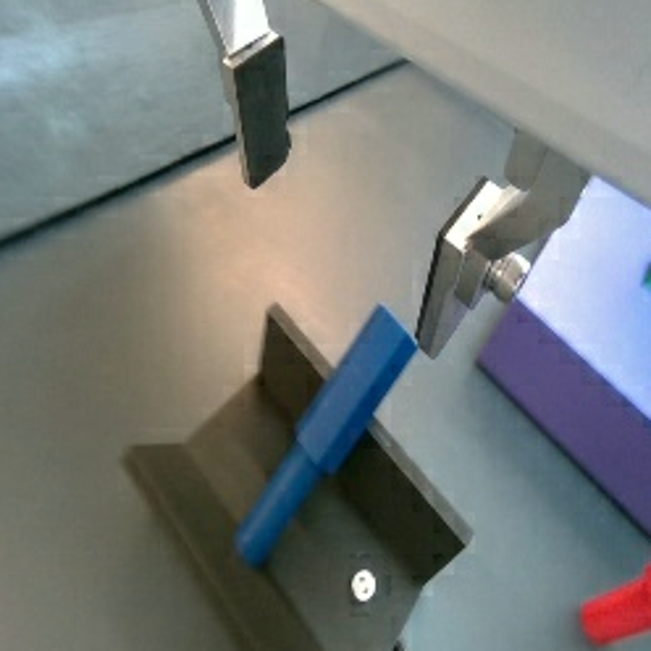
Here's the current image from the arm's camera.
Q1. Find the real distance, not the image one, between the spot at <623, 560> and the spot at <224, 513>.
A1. 22.9 cm.

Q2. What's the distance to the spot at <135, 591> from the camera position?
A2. 17.4 cm.

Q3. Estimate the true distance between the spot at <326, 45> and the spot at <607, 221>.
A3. 28.3 cm.

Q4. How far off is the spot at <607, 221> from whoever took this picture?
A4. 32.1 cm.

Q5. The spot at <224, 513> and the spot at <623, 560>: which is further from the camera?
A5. The spot at <623, 560>.

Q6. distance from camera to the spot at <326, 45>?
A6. 41.2 cm.

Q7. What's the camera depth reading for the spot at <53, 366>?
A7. 21.3 cm.

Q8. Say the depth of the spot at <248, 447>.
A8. 21.0 cm.

